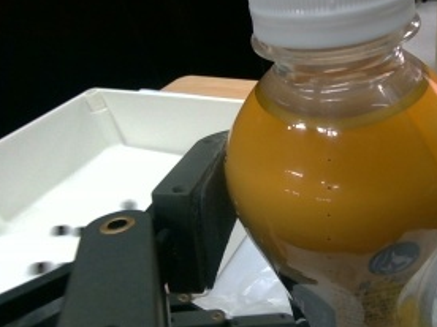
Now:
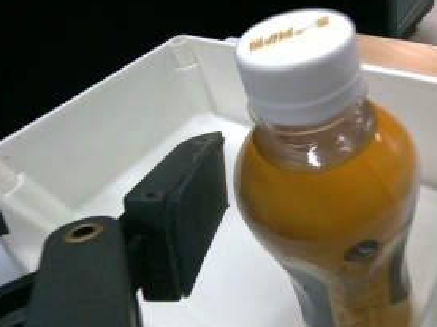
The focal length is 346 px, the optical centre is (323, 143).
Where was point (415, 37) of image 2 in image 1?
hidden
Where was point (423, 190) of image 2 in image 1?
hidden
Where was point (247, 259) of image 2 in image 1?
hidden
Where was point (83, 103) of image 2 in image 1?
[14, 139]
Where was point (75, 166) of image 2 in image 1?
[7, 187]
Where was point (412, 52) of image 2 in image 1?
hidden
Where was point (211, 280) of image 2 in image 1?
hidden
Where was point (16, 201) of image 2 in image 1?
out of view
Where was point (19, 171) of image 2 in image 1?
out of view
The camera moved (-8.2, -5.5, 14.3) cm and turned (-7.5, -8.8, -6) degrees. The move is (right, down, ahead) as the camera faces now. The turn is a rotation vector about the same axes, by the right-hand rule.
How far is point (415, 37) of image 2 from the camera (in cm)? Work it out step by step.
In image 1: hidden, so can't triangulate
Estimated depth ≈ 186.8 cm
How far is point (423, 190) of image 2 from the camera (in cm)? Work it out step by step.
In image 1: hidden, so can't triangulate
Estimated depth ≈ 24.0 cm
